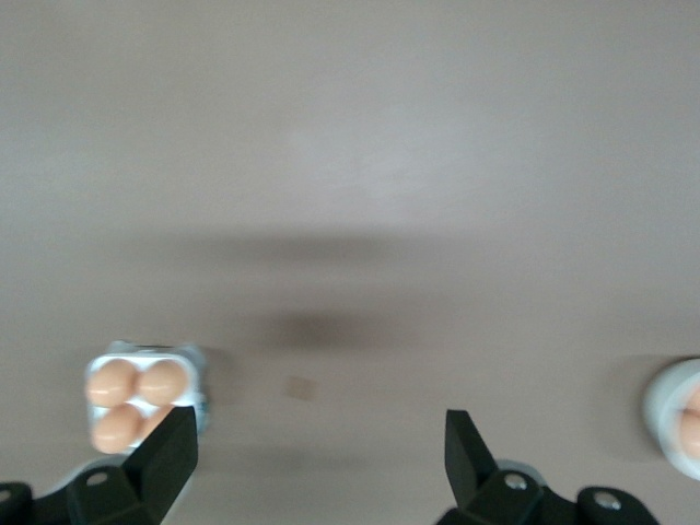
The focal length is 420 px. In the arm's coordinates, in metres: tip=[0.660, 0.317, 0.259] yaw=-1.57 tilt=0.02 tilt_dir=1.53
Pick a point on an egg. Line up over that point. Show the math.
Egg: at (111, 385)
Where the gripper would land: (345, 293)
Gap right in the picture ≈ -0.213 m
Gap up in the picture ≈ -0.073 m
Picture right, in the arm's axes = (cos(yaw), sin(yaw)) = (cos(-1.57), sin(-1.57)) = (0.001, -1.000)
Picture up, in the arm's axes = (-sin(yaw), cos(yaw)) = (1.000, 0.001)
Move = gap right × picture right + gap up × picture up = -0.213 × (0.001, -1.000) + (-0.073) × (1.000, 0.001) = (-0.073, 0.213) m
Target = tip + move = (0.660, 0.317) + (-0.073, 0.213) = (0.587, 0.530) m
Length of the move = √((-0.073)² + 0.213²) = 0.225 m
Lined up before the move (within 0.02 m)? 0.225 ≥ 0.02, so no
